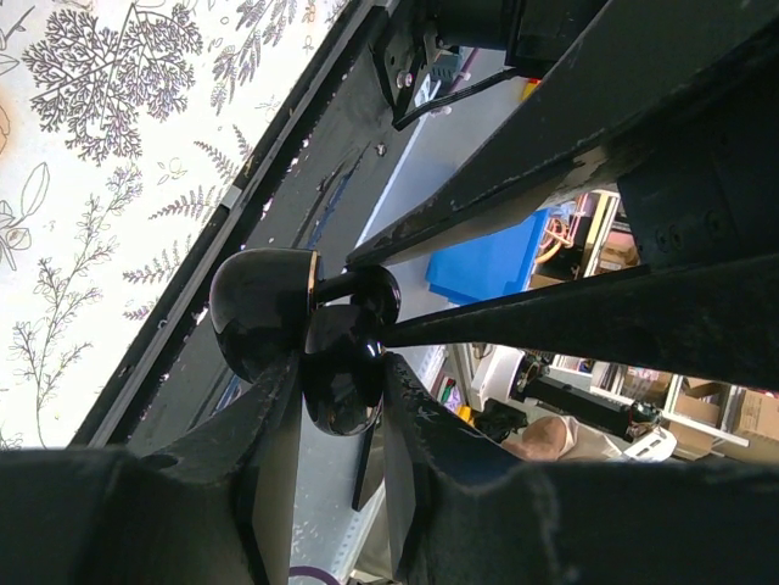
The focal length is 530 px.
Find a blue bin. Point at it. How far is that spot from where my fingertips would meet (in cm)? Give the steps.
Where the fingertips would meet: pixel (340, 364), depth ≈ 14.9 cm
Blue bin: pixel (480, 271), depth ≈ 58.7 cm
Forward = object depth - fingertip depth = 58.7 - 14.9 = 43.8 cm
Right of the fingertips ≈ 15.0 cm
Down from the fingertips ≈ -4.9 cm
Distance = sqrt(forward^2 + right^2 + down^2) = sqrt(43.8^2 + 15.0^2 + (-4.9)^2) = 46.6 cm
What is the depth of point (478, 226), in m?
0.129
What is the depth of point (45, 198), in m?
0.195
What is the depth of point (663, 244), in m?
0.122
